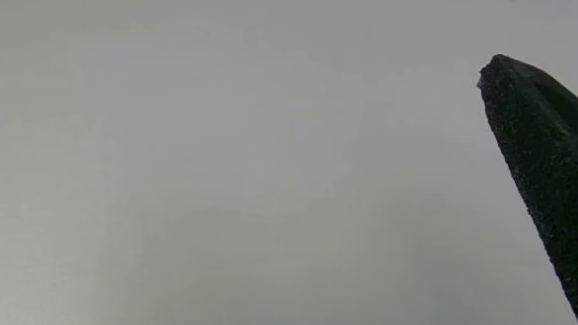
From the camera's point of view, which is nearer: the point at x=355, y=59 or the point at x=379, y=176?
the point at x=379, y=176
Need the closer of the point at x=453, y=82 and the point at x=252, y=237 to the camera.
the point at x=252, y=237
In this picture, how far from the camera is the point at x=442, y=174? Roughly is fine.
29 centimeters
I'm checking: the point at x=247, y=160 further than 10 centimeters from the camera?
yes
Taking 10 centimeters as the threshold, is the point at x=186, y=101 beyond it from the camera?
yes
